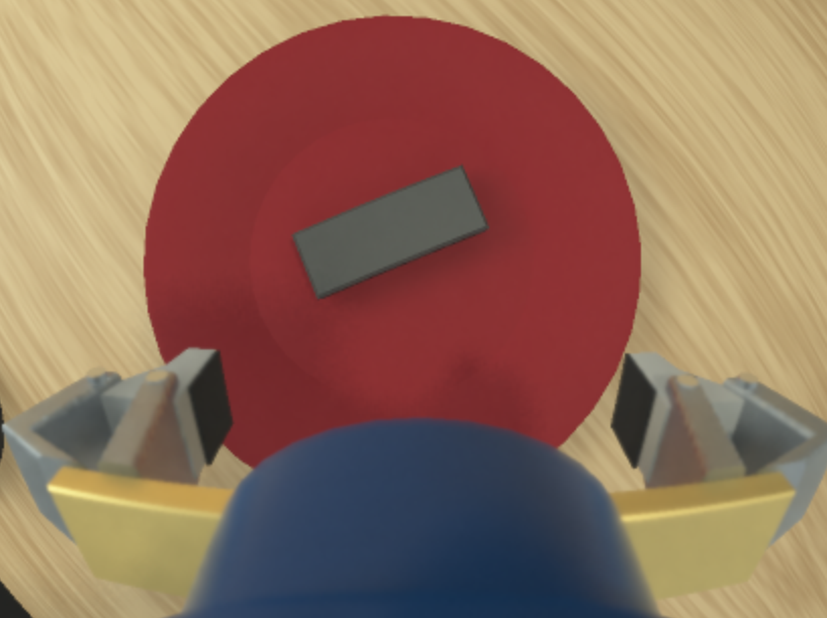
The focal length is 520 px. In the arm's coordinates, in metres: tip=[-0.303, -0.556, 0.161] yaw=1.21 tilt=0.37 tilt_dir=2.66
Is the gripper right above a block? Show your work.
Block: pixel (391, 231)
Going straight down, the gripper lands at: (409, 345)
Offset right in the picture: about -0.009 m
Offset up in the picture: about 0.049 m
Picture right, in the arm's axes = (cos(yaw), sin(yaw)) = (cos(1.21), sin(1.21)) = (0.353, 0.936)
Picture up, in the arm's axes = (-sin(yaw), cos(yaw)) = (-0.936, 0.353)
Move = offset right * picture right + offset up * picture up = -0.009 * (0.353, 0.936) + 0.049 * (-0.936, 0.353) = (-0.049, 0.009) m
Goal = tip + move = (-0.303, -0.556) + (-0.049, 0.009) = (-0.352, -0.547) m
Distance to move = sqrt((-0.049)^2 + 0.009^2) = 0.050 m
Lined up (within 0.02 m)? 0.050 >= 0.02, so no
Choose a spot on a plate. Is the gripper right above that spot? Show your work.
Plate: pixel (433, 318)
Going straight down, the gripper lands at: (409, 345)
Offset right in the picture: about 0.010 m
Offset up in the picture: about 0.012 m
Picture right, in the arm's axes = (cos(yaw), sin(yaw)) = (cos(1.21), sin(1.21)) = (0.353, 0.936)
Picture up, in the arm's axes = (-sin(yaw), cos(yaw)) = (-0.936, 0.353)
Move = offset right * picture right + offset up * picture up = 0.010 * (0.353, 0.936) + 0.012 * (-0.936, 0.353) = (-0.008, 0.014) m
Goal = tip + move = (-0.303, -0.556) + (-0.008, 0.014) = (-0.311, -0.542) m
Distance to move = sqrt((-0.008)^2 + 0.014^2) = 0.016 m
Lined up (within 0.02 m)? 0.016 < 0.02, so yes
